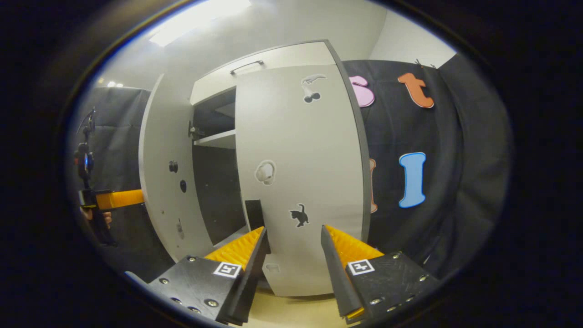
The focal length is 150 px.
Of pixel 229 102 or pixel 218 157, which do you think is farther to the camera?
pixel 218 157

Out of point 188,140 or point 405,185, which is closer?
point 188,140

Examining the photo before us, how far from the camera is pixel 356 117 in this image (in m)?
0.262

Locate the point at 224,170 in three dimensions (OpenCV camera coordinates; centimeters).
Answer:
(-28.9, 1.2, 57.1)

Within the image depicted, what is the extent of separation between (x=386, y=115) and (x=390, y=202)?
17.60 inches

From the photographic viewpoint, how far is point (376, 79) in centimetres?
52.7

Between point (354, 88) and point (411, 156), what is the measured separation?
453 millimetres

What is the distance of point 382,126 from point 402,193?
1.165 ft

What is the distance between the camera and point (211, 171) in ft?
1.616

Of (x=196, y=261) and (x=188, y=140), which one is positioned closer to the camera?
(x=196, y=261)

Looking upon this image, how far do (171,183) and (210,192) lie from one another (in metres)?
0.178

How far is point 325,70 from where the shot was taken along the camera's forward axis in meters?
0.266

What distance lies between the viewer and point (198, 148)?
0.432 metres

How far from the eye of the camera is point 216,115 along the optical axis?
513mm

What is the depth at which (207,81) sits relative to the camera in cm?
36.9

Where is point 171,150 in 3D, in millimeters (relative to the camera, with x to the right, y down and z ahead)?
(-358, -59, 318)

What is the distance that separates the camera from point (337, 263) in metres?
0.076
